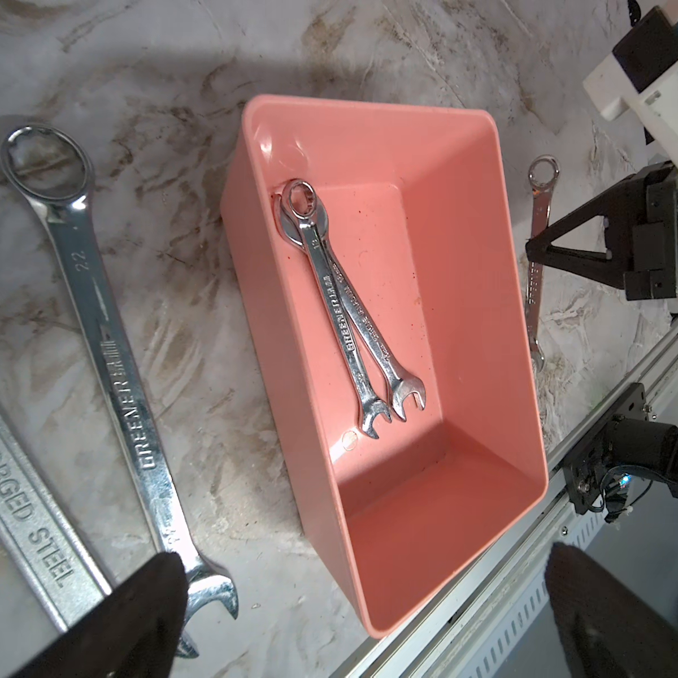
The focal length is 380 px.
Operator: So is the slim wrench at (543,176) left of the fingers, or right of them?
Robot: From what I can see, right.
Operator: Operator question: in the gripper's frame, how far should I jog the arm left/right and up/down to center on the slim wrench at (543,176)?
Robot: It's 18.3 centimetres right and 6.1 centimetres up in the gripper's frame.
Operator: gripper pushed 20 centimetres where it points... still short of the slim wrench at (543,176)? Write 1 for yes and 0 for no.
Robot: 1
